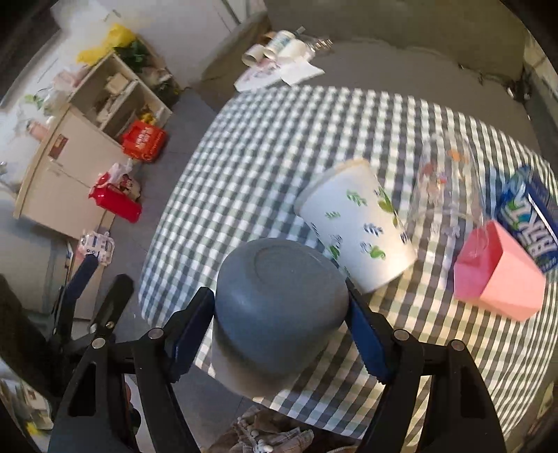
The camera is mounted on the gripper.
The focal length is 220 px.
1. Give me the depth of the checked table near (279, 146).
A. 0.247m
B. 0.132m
A.
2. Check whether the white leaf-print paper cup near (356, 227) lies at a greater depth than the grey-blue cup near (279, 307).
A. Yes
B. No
A.
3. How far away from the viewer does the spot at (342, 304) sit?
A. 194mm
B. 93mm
B.
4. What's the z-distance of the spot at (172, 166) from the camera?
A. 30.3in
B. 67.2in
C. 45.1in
C.
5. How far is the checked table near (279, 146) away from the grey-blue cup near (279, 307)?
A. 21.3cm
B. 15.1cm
A.
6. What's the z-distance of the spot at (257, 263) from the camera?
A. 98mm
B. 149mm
A.
